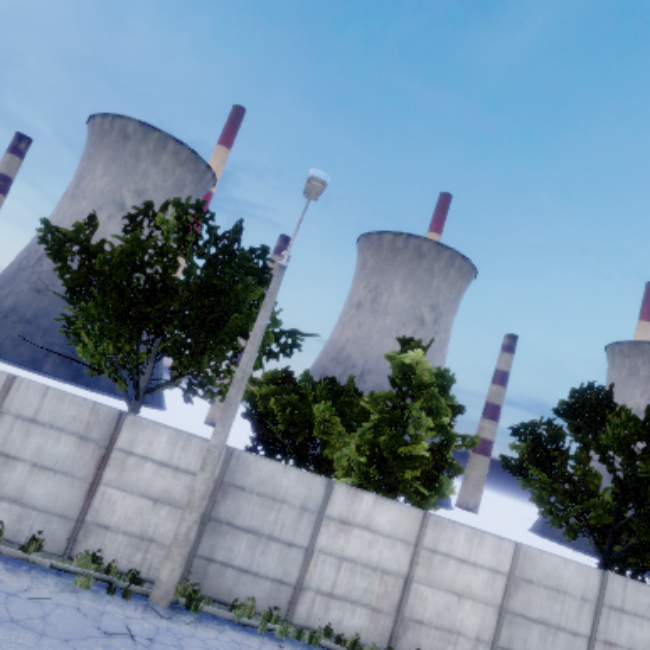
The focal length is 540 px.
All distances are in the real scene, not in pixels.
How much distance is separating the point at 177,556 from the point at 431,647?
296 inches

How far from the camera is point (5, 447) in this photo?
43.8 feet

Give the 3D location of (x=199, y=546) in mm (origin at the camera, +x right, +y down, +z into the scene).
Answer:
(-3241, 5715, 13955)

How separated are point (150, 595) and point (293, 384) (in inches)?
390

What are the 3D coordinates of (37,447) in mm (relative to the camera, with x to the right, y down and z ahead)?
(-7193, 3078, 13490)

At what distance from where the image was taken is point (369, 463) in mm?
16142

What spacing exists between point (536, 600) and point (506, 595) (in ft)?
3.24

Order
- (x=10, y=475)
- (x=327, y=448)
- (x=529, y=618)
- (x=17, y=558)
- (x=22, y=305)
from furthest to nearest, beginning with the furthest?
(x=22, y=305), (x=327, y=448), (x=529, y=618), (x=10, y=475), (x=17, y=558)

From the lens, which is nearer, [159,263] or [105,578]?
[105,578]

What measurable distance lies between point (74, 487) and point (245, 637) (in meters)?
5.50

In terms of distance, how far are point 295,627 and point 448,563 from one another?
4636 mm

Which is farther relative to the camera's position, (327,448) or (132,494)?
(327,448)

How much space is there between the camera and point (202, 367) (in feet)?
54.7

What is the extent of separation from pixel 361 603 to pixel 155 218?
506 inches

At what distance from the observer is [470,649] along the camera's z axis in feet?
49.3

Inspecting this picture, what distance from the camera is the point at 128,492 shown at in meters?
13.8

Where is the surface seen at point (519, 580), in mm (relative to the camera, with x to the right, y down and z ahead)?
(5518, 7292, 15558)

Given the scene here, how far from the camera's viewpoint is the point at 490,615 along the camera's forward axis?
1526cm

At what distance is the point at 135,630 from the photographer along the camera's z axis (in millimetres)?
10818

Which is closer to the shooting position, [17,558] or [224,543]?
[17,558]

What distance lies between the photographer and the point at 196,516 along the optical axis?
12.7 meters

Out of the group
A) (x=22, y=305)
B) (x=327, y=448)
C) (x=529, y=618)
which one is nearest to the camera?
(x=529, y=618)

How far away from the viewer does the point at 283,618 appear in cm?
1414
